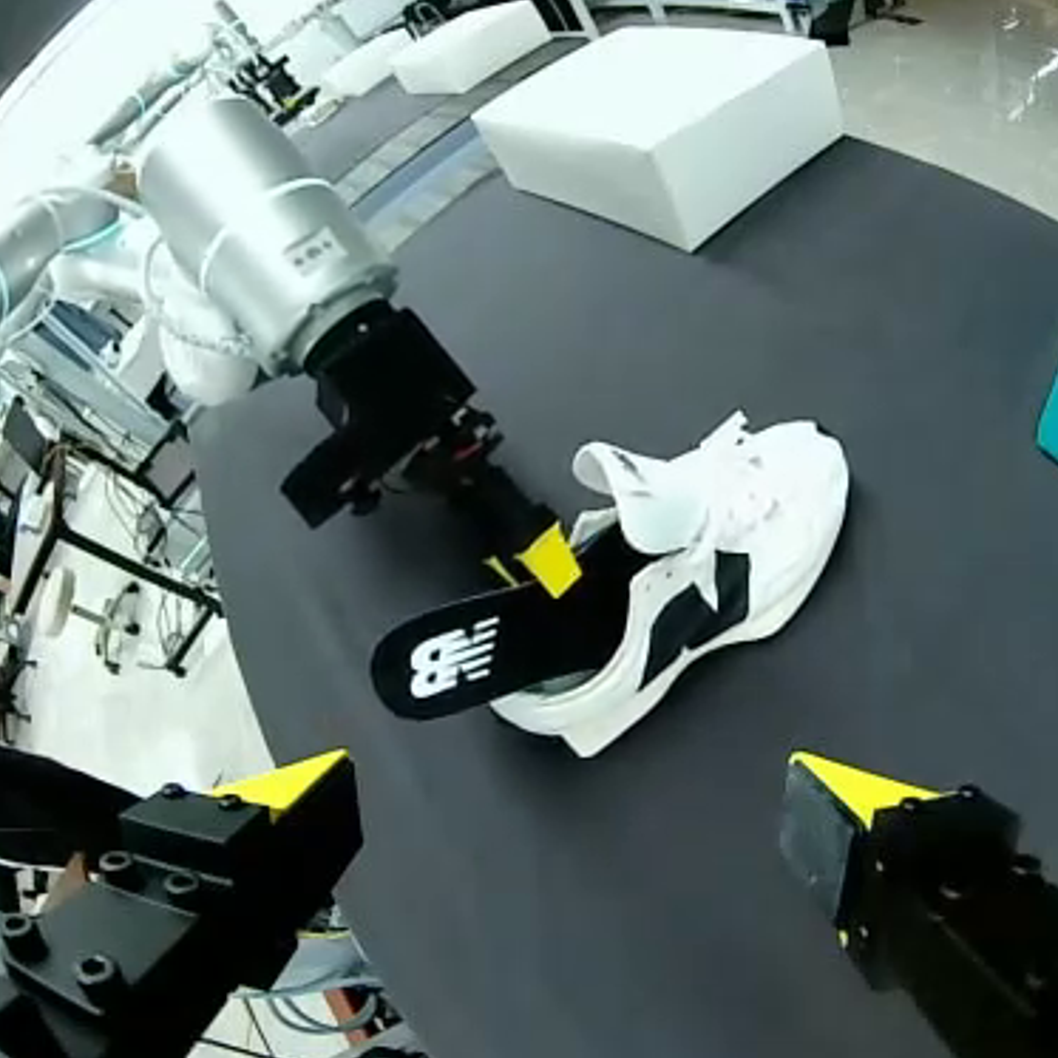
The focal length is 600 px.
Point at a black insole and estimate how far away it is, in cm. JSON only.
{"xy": [477, 650], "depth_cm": 33.4}
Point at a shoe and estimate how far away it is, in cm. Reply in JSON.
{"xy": [736, 523], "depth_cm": 35.2}
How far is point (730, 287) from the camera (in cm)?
53.1
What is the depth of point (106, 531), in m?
2.72
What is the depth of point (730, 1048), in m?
0.28
